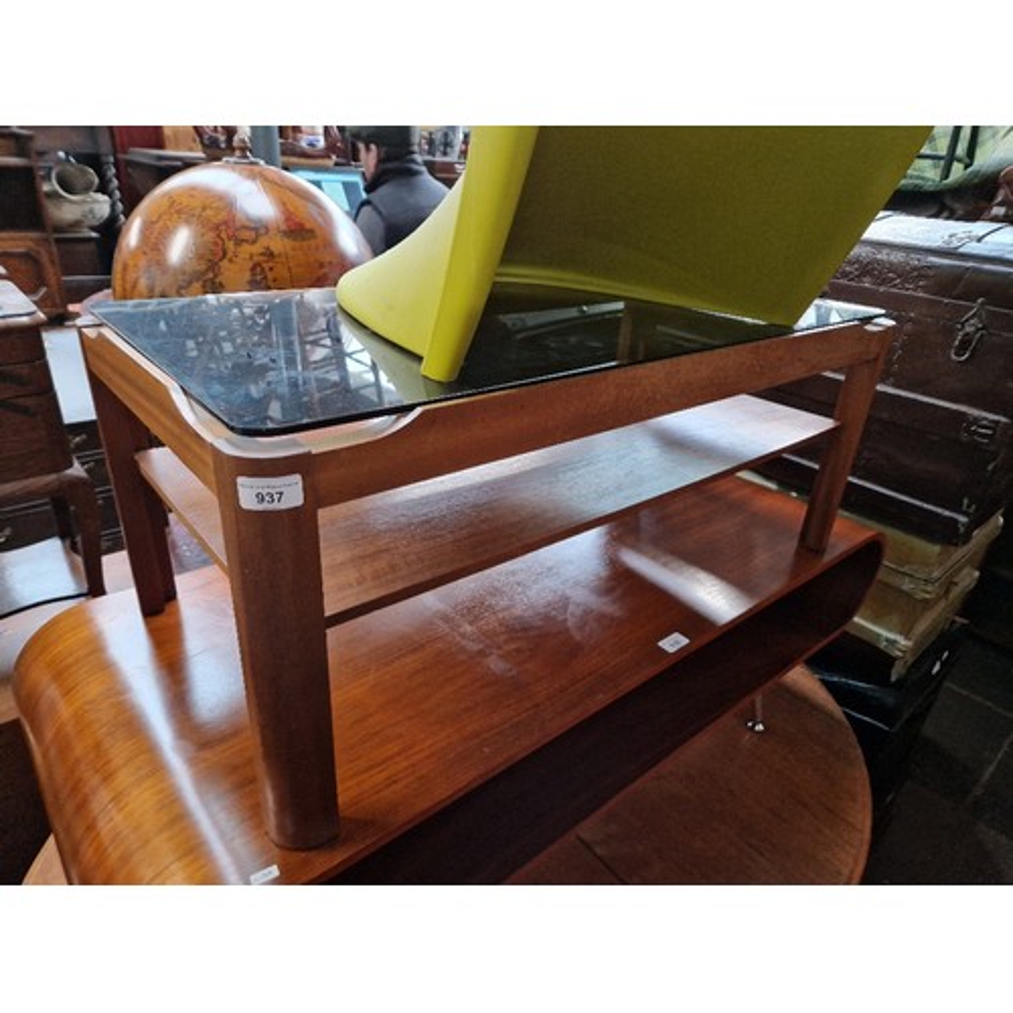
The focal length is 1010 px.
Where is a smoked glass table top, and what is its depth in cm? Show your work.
Position in the image: (377, 373)
Edges: (128, 343), (876, 313)
Apparent span = √((876 − 128)² + (343 − 313)²) = 749 px
Real span ≈ 84.8 cm
Distance from the camera = focal length × real span ÷ apparent span = 1010 × 84.8 ÷ 749 = 114.3 cm
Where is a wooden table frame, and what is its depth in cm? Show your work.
Position in the image: (404, 462)
Edges: (136, 584), (878, 371)
Apparent span = √((878 − 136)² + (584 − 371)²) = 772 px
Real span ≈ 79.6 cm
Distance from the camera = focal length × real span ÷ apparent span = 1010 × 79.6 ÷ 772 = 104.1 cm
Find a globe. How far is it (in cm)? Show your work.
Position in the image: (234, 236)
Edges: (116, 244), (355, 225)
Apparent span = √((355 − 116)² + (244 − 225)²) = 240 px
Real span ≈ 40.4 cm
Distance from the camera = focal length × real span ÷ apparent span = 1010 × 40.4 ÷ 240 = 170.0 cm
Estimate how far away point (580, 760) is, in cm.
144.0
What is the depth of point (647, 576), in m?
1.543
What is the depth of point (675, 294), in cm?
145.6
